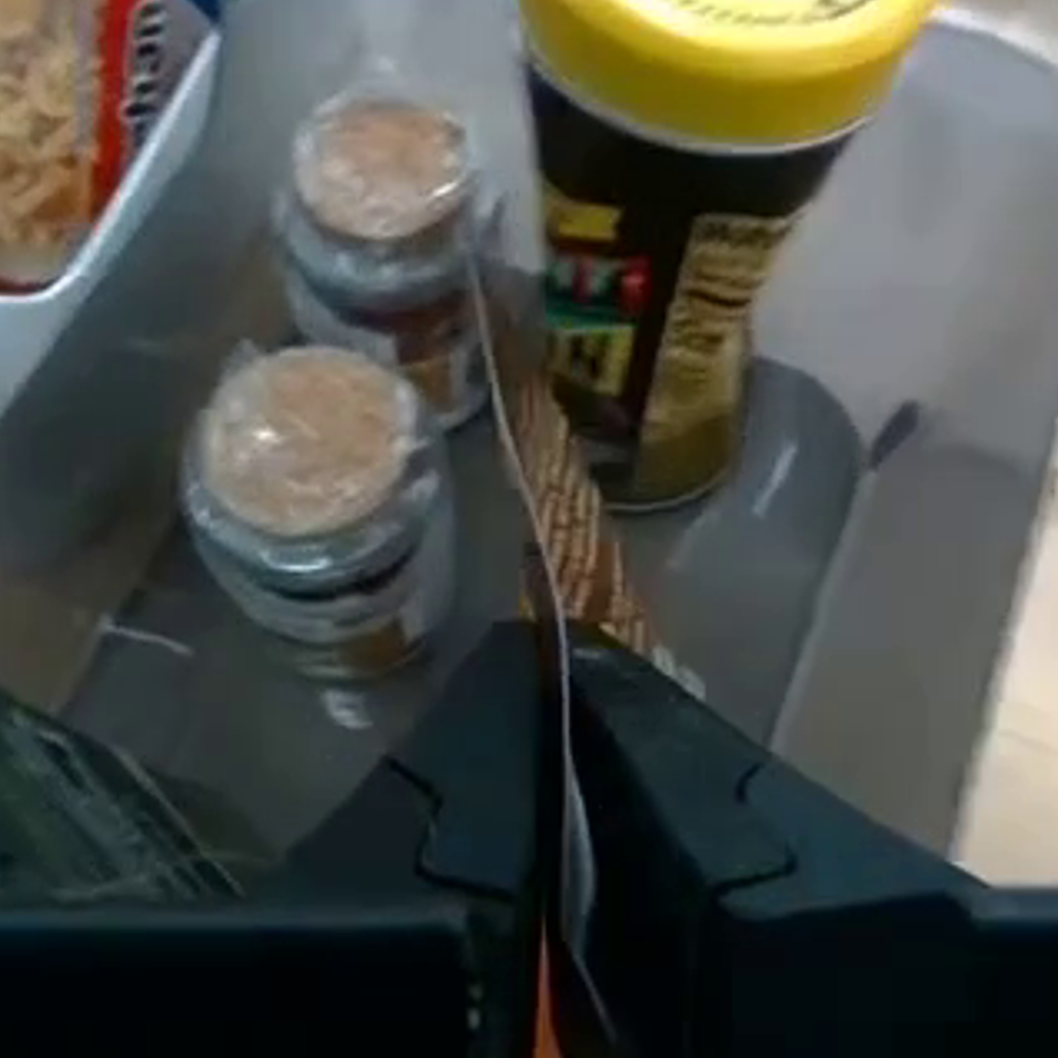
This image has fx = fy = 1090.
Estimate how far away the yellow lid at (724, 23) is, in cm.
11.6
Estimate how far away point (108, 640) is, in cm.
20.8
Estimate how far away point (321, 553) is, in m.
0.152
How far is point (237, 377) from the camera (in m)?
0.156
